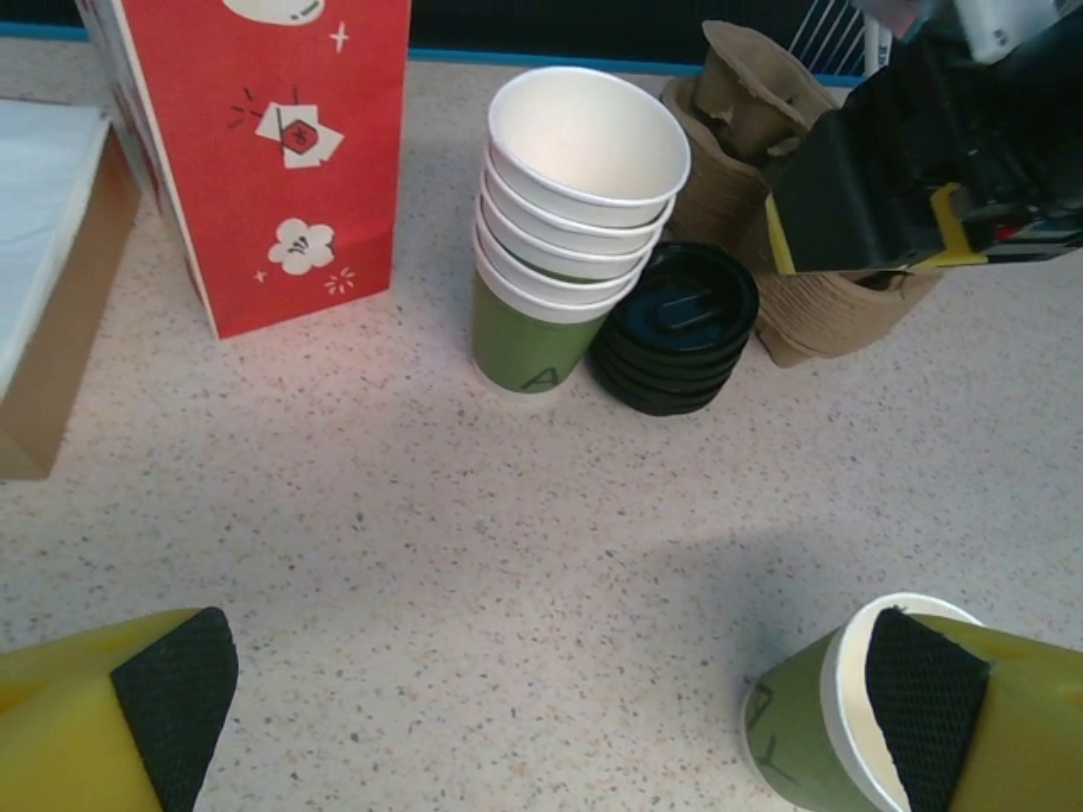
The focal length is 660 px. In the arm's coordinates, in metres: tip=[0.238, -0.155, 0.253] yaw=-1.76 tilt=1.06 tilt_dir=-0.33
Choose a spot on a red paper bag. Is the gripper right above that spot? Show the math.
Red paper bag: at (261, 105)
Going straight down, the gripper lands at: (420, 767)
Offset right in the image: about -0.106 m
Offset up in the image: about 0.236 m
Image right, in the arm's axes = (cos(yaw), sin(yaw)) = (cos(-1.76), sin(-1.76)) = (-0.188, -0.982)
Image up, in the arm's axes = (-sin(yaw), cos(yaw)) = (0.982, -0.188)
Move = offset right * image right + offset up * image up = -0.106 * (-0.188, -0.982) + 0.236 * (0.982, -0.188) = (0.252, 0.060) m
Target = tip + move = (0.238, -0.155) + (0.252, 0.060) = (0.490, -0.095) m
Length of the move = sqrt(0.252^2 + 0.060^2) = 0.259 m
Lined up (within 0.02 m)? 0.259 >= 0.02, so no
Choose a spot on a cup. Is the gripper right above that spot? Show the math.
Cup: at (584, 142)
Going straight down, the gripper lands at: (420, 767)
Offset right in the image: about 0.036 m
Offset up in the image: about 0.243 m
Image right, in the arm's axes = (cos(yaw), sin(yaw)) = (cos(-1.76), sin(-1.76)) = (-0.188, -0.982)
Image up, in the arm's axes = (-sin(yaw), cos(yaw)) = (0.982, -0.188)
Move = offset right * image right + offset up * image up = 0.036 * (-0.188, -0.982) + 0.243 * (0.982, -0.188) = (0.232, -0.081) m
Target = tip + move = (0.238, -0.155) + (0.232, -0.081) = (0.470, -0.236) m
Length of the move = sqrt(0.232^2 + (-0.081)^2) = 0.246 m
Lined up (within 0.02 m)? 0.246 >= 0.02, so no
